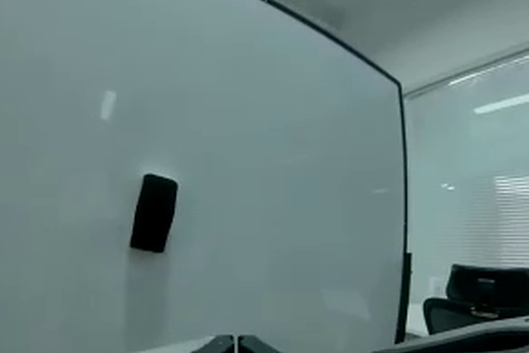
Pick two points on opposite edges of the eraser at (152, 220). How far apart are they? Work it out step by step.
Actual size: about 10.7 cm
Edges: (148, 249), (160, 177)
Size in pixels = sqrt((160 - 148)^2 + (249 - 177)^2) = 73 px
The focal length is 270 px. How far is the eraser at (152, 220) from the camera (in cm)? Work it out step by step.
Depth = focal length * actual size / size in pixels = 270 * 10.7 / 73 = 39.6 cm
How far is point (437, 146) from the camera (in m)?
1.65
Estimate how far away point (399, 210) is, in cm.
70.5
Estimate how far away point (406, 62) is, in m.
1.86
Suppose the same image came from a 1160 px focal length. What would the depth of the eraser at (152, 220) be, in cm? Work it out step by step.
Depth = focal length * actual size / size in pixels = 1160 * 10.7 / 73 = 170.0 cm
